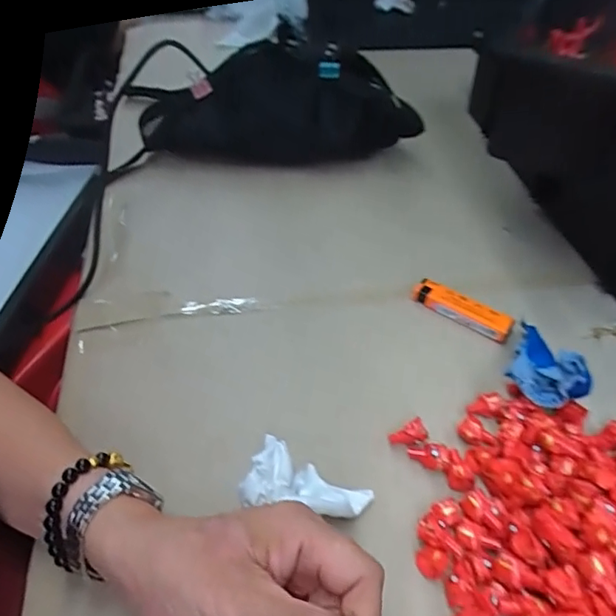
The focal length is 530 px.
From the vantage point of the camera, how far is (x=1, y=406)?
13.21 inches

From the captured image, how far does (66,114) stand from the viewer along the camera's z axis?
1.020m

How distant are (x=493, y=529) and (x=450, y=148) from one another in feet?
1.342

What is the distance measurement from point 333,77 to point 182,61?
154 millimetres

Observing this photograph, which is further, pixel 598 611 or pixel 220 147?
pixel 220 147

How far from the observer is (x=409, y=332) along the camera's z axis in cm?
43.8

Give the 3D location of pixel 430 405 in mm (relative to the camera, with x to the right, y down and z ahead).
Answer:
(103, 81, 444)

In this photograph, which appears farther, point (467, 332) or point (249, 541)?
point (467, 332)

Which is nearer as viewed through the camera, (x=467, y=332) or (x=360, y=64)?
(x=467, y=332)

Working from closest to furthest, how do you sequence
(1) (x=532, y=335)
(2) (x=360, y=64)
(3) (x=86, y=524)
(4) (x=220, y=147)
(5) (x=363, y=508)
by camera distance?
(3) (x=86, y=524), (5) (x=363, y=508), (1) (x=532, y=335), (2) (x=360, y=64), (4) (x=220, y=147)

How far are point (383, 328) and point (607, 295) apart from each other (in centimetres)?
19.4

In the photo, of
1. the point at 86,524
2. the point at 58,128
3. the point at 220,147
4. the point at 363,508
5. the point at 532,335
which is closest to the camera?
the point at 86,524

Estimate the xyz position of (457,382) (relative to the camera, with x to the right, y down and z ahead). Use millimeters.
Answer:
(121, 61, 430)

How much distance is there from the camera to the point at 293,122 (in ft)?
1.793

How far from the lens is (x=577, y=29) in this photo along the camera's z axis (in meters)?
0.530

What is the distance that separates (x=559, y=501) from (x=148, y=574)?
223mm

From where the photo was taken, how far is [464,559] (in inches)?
12.07

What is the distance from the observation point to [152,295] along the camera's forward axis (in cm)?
44.4

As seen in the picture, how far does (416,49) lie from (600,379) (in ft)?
1.867

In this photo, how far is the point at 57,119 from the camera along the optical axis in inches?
39.34

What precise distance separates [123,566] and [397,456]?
0.592ft

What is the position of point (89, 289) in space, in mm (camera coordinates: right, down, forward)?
(-187, -15, 453)

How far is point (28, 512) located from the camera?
0.963ft
